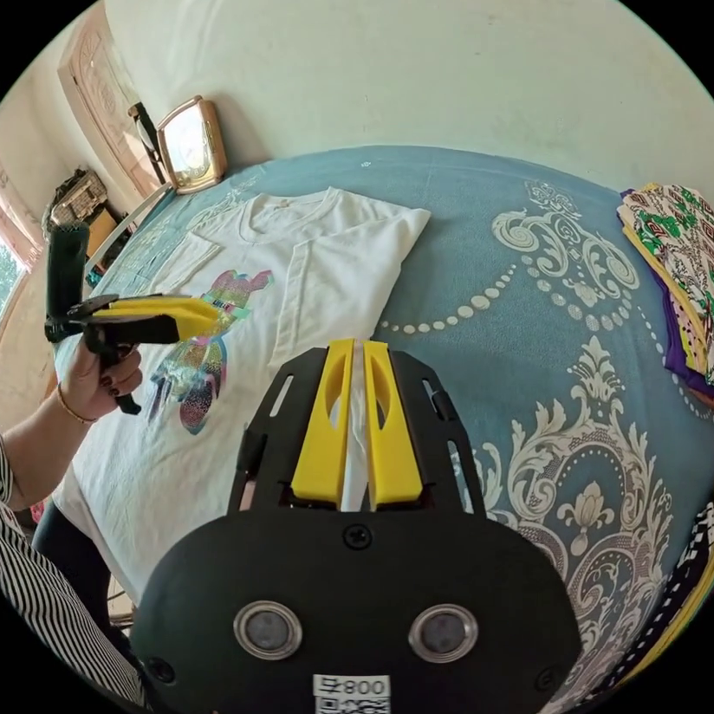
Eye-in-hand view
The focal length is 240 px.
distance from camera to the point at column 246, row 212? Answer: Around 53.2 cm.
Which is the more distant of the point at column 452, row 147 and the point at column 535, row 368? Answer: The farther one is the point at column 452, row 147.
Which has the lower depth value, the point at column 386, row 158 or the point at column 512, row 373? Answer: Looks like the point at column 512, row 373.
Estimate depth: the point at column 266, row 366. Answer: The depth is 29.7 cm.
